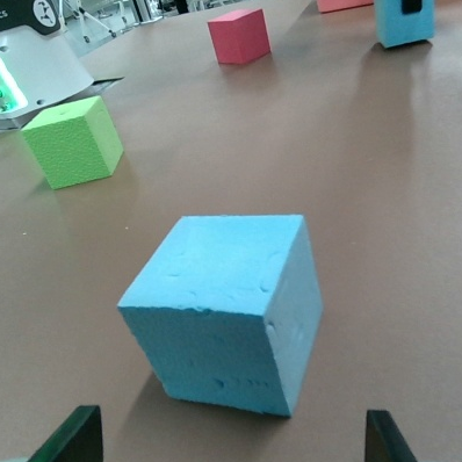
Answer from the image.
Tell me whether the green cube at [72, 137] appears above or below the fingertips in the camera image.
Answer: above
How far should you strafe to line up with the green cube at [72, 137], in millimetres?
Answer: left by 163 mm
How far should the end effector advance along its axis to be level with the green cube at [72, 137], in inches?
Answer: ~10.2 in
